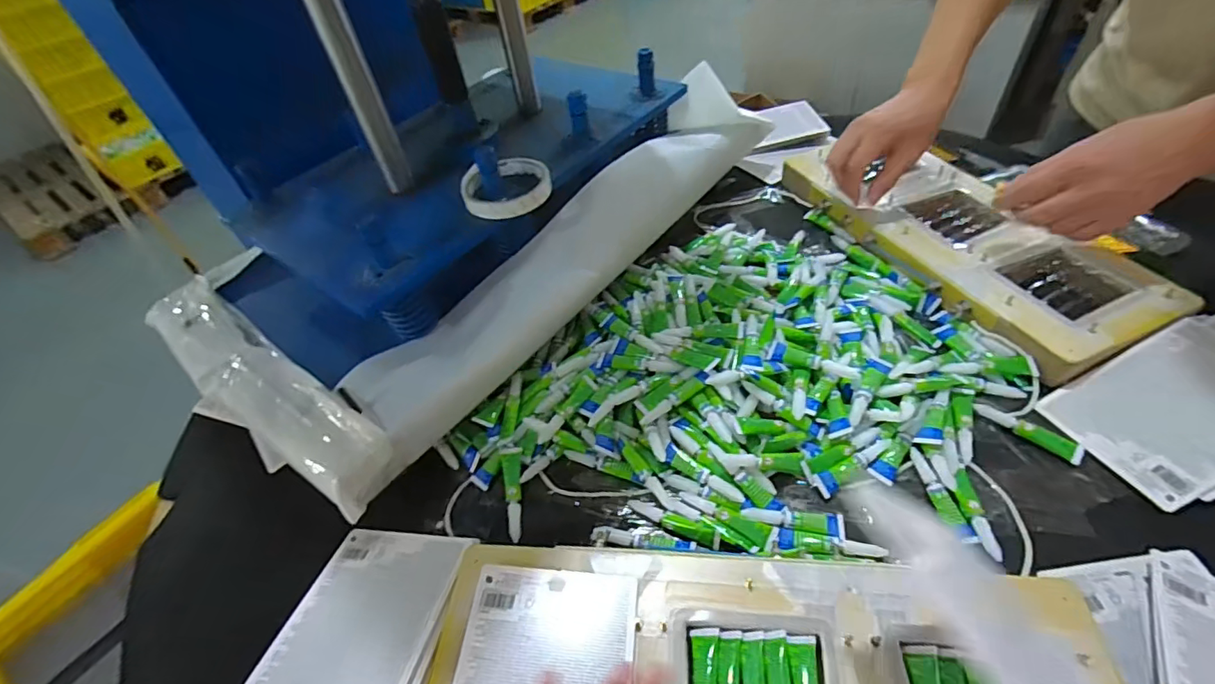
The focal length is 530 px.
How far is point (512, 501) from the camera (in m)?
0.470
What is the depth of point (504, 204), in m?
0.530
